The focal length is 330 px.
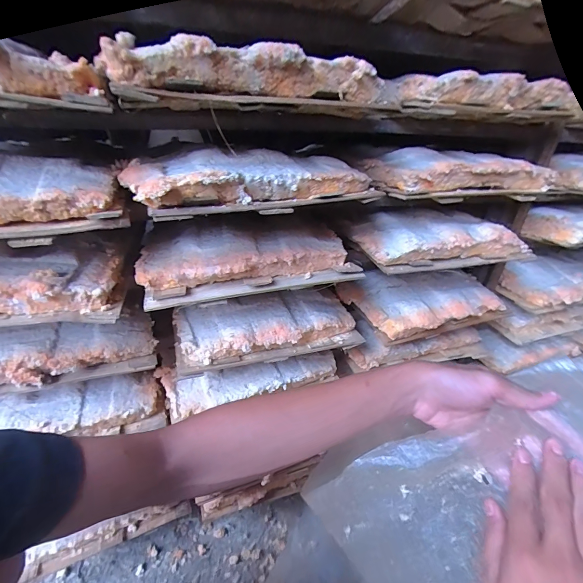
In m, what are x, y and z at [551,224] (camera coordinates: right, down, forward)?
(0.374, -0.097, 0.472)

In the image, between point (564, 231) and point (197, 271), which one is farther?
point (564, 231)

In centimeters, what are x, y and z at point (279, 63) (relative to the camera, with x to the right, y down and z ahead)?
(-0.8, -16.1, 23.2)

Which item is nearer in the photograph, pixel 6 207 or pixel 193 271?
pixel 6 207

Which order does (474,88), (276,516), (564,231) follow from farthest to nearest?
(276,516) > (564,231) > (474,88)

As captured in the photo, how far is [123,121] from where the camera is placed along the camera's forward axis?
28.8 cm

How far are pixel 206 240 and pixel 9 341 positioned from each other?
0.718ft

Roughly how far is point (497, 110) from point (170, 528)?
753 millimetres

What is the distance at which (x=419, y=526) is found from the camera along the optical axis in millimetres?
296

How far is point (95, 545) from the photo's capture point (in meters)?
0.461

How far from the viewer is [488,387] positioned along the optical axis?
0.859 feet

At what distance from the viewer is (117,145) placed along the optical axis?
1.075ft

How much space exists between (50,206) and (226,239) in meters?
0.156

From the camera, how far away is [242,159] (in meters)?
0.297

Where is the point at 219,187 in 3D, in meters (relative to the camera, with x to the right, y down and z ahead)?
(-0.057, -0.083, 0.263)

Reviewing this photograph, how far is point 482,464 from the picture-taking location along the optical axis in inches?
10.79

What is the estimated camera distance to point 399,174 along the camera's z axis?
0.346 meters

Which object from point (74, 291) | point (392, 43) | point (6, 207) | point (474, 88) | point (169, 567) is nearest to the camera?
point (6, 207)

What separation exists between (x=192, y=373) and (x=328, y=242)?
209mm

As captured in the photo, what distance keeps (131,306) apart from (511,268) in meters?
0.587

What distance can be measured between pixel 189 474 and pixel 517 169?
44.6 cm

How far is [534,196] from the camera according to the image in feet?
1.253

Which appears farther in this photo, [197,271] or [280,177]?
[197,271]
